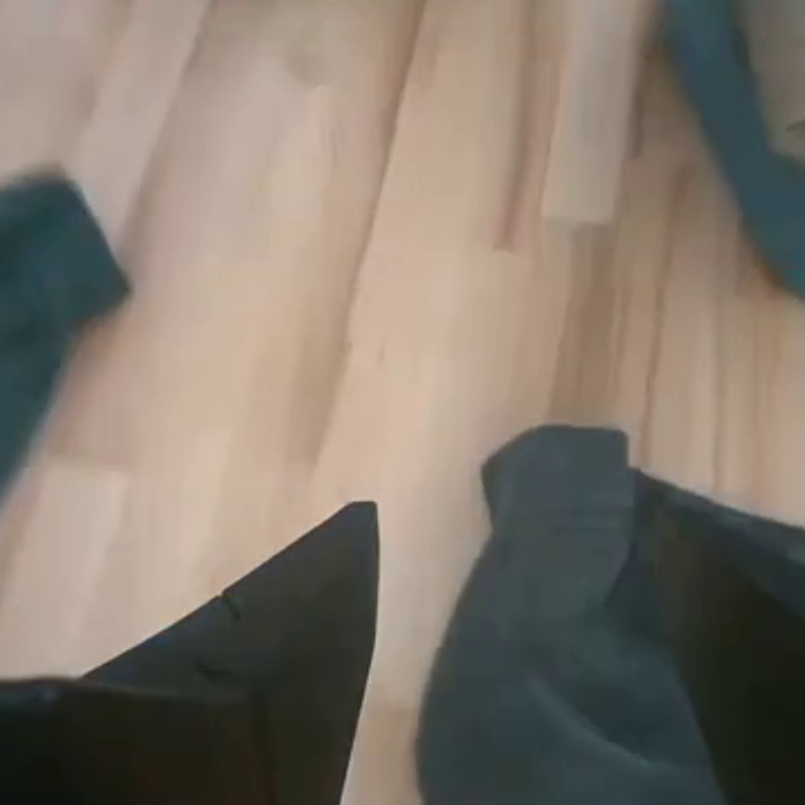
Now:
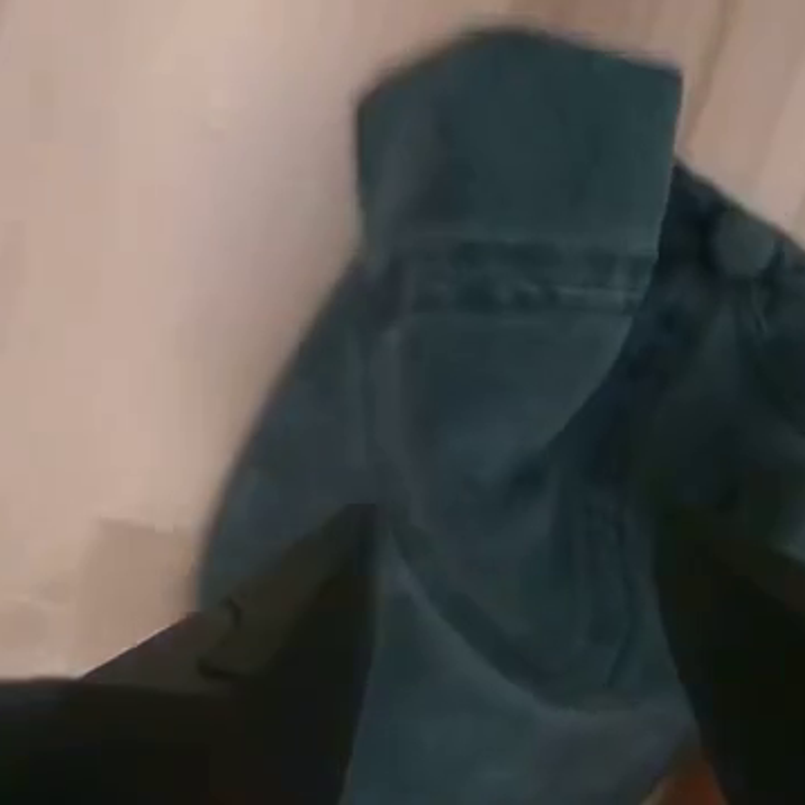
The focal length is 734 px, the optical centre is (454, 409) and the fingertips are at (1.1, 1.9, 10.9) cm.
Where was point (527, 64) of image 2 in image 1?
[558, 437]
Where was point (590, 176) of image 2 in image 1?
[592, 476]
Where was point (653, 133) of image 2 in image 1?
[618, 457]
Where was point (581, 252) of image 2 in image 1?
[595, 507]
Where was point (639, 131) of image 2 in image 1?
[611, 457]
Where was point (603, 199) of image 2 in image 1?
[600, 484]
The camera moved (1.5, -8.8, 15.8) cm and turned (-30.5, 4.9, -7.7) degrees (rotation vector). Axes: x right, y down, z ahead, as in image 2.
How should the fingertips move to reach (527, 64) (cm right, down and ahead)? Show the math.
Same point in image 1: (558, 437)
Lens distortion: small, but the point shifts too little to triangulate reliably
Depth: about 14.0 cm
Right of the camera = (x - centre x) * depth / focal length = (527 - 454) * 14.0 / 734 = 1.4 cm
Down from the camera = (y - centre y) * depth / focal length = (64 - 409) * 14.0 / 734 = -6.6 cm
Offset = (right, down, depth) - fingertips = (1.4, -6.6, 14.0) - (1.1, 1.9, 10.9) = (0.3, -8.5, 3.1) cm
Between the fingers? no
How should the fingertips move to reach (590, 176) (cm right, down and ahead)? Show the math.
Same point in image 1: (592, 476)
Lens distortion: small
Without the rotation = (592, 476) rotated by (30.5, -4.9, 7.7) degrees = (554, 81)
Parallax in y = 81 - 176 = -95 px
Pixels from centre = 81 - 409 = -328 px
Depth = (focal length * move down - pixels from centre * move ahead) / parallax = (734 * (-8.8) - (-328) * 15.8) / (-95) = (-6459.2 - (-5182.4)) / (-95) = -1276.8 / (-95) = 13.4 cm
Right of the camera = (x - centre x) * depth / focal length = (590 - 454) * 13.4 / 734 = 2.5 cm
Down from the camera = (y - centre y) * depth / focal length = (176 - 409) * 13.4 / 734 = -4.3 cm
Offset = (right, down, depth) - fingertips = (2.5, -4.3, 13.4) - (1.1, 1.9, 10.9) = (1.4, -6.2, 2.5) cm
Between the fingers? no
